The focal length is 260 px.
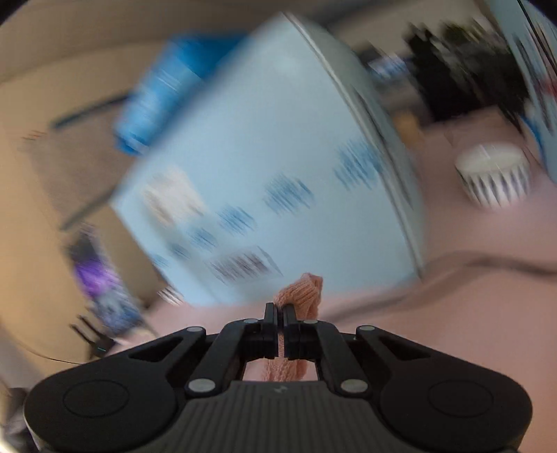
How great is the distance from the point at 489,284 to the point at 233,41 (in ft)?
1.085

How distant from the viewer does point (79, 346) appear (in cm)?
116.9

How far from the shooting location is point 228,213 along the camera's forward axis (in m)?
0.310

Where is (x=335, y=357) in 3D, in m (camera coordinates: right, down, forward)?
(0.016, 0.031, 0.069)

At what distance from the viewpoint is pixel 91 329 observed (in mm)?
1227

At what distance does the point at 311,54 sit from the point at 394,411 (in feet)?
0.707

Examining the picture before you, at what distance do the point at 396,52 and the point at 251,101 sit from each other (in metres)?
3.722

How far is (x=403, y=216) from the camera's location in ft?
0.690

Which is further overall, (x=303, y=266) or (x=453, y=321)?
(x=303, y=266)

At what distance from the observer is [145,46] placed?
1.763 metres

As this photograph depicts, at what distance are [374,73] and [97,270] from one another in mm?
2100

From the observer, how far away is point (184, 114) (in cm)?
24.4

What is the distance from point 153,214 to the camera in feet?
1.286

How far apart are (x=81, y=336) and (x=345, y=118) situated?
5.465 feet

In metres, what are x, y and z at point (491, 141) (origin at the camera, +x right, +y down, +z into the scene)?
(0.442, -0.223, 0.379)

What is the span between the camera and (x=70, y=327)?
114.8 cm

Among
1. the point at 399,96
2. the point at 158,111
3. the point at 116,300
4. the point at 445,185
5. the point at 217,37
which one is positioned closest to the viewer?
the point at 217,37

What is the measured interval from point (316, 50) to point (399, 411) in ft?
0.711

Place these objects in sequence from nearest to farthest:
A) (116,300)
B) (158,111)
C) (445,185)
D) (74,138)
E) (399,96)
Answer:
(158,111), (116,300), (445,185), (74,138), (399,96)

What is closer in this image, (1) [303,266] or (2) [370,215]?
(2) [370,215]

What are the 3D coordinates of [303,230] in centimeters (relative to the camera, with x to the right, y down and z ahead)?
(2.4, -1.9, 27.3)

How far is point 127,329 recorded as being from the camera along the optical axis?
304mm

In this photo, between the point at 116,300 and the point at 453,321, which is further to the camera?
the point at 116,300
